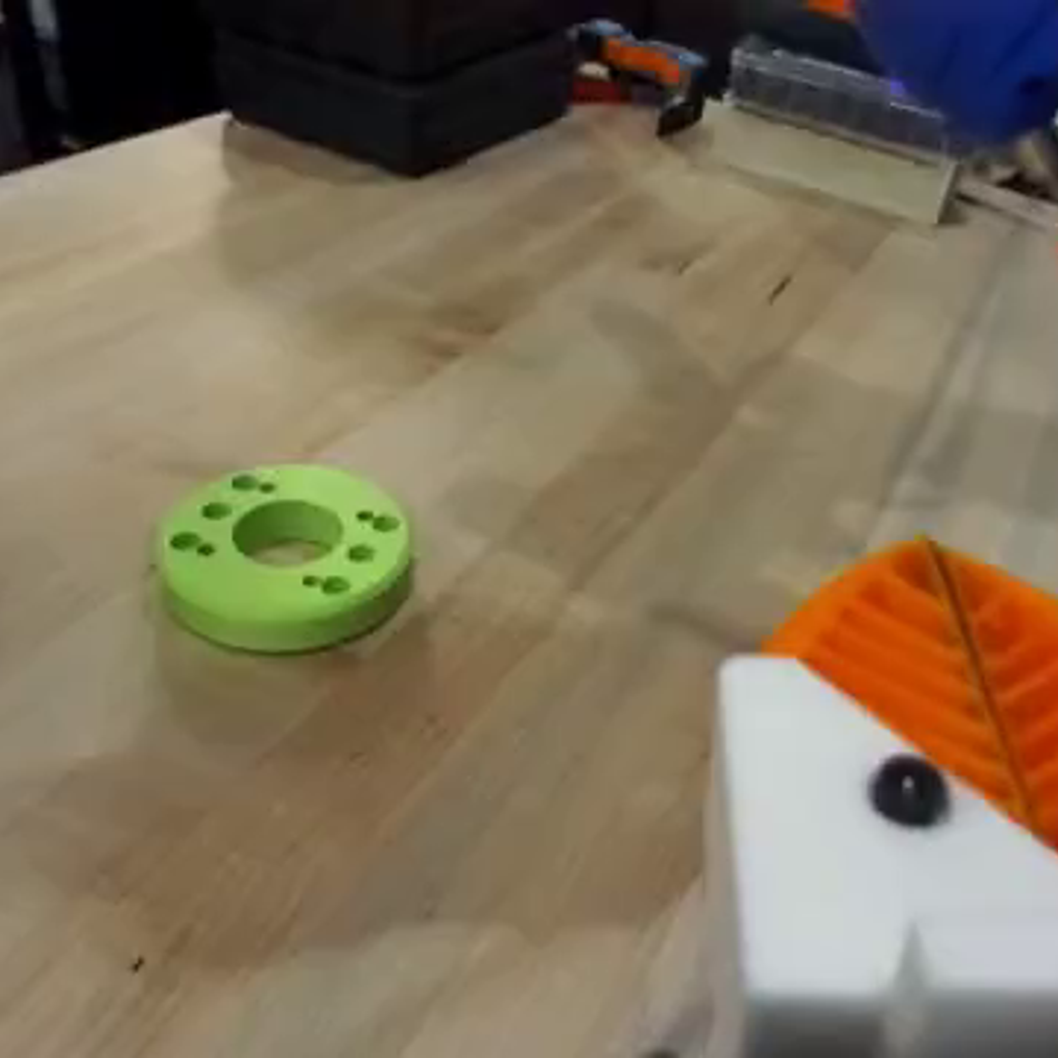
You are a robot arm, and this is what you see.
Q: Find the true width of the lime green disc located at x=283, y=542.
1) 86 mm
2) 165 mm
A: 1
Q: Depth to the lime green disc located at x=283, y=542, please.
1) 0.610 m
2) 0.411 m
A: 2
